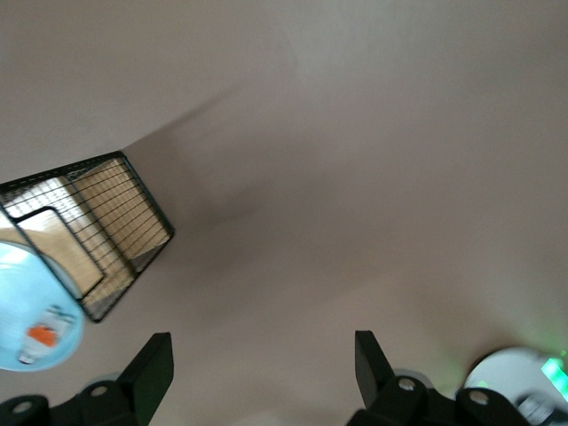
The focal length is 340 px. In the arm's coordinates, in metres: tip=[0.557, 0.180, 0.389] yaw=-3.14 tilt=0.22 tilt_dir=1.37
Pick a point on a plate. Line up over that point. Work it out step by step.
Plate: pixel (30, 288)
Going straight down, the gripper lands at: (287, 170)
Gap right in the picture ≈ -0.312 m
Gap up in the picture ≈ -0.111 m
Picture right, in the arm's axes = (cos(yaw), sin(yaw)) = (cos(-3.14), sin(-3.14)) = (-1.000, -0.002)
Picture up, in the arm's axes = (-sin(yaw), cos(yaw)) = (0.002, -1.000)
Move = gap right × picture right + gap up × picture up = -0.312 × (-1.000, -0.002) + (-0.111) × (0.002, -1.000) = (0.312, 0.112) m
New position = tip + move = (0.557, 0.180) + (0.312, 0.112) = (0.869, 0.292) m
Distance to move = √(0.312² + 0.112²) = 0.331 m
Lined up already (within 0.02 m)? 0.331 ≥ 0.02, so no
